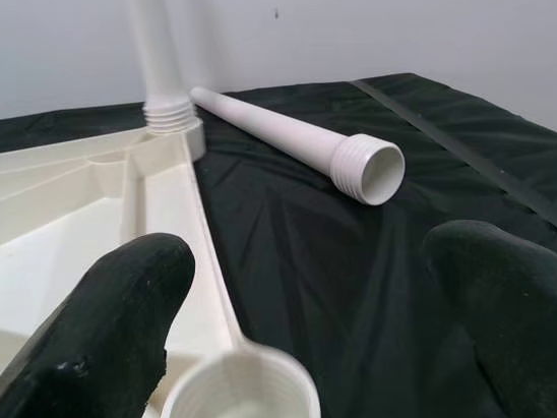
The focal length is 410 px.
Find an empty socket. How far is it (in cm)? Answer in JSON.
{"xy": [241, 406], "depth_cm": 18.5}
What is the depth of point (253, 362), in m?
0.183
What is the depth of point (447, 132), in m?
0.450
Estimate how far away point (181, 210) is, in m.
0.341
